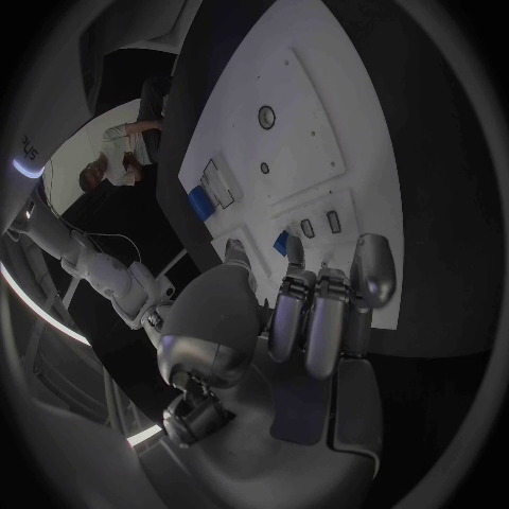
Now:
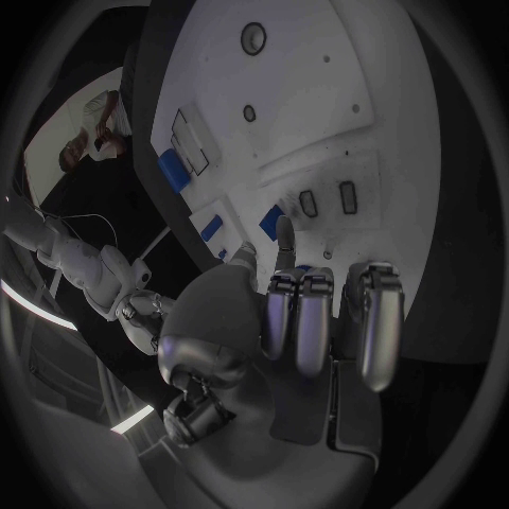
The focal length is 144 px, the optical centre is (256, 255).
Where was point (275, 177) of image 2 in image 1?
[283, 211]
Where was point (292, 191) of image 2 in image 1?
[295, 220]
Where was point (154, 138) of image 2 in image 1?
[182, 175]
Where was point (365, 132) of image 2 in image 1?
[341, 176]
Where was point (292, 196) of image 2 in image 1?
[295, 224]
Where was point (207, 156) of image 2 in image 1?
[232, 195]
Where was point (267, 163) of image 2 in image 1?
[278, 202]
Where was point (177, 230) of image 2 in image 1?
[194, 253]
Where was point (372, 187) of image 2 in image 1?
[349, 212]
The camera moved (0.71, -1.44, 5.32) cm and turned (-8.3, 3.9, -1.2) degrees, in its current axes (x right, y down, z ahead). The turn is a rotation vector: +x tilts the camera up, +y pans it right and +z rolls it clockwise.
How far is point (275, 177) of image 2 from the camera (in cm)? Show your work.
In image 1: (283, 211)
Lens distortion: too large to triangulate
Depth by eye ~ 13.4 cm
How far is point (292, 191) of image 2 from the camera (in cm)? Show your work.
In image 1: (295, 220)
Lens distortion: too large to triangulate
Depth by eye ~ 12.3 cm
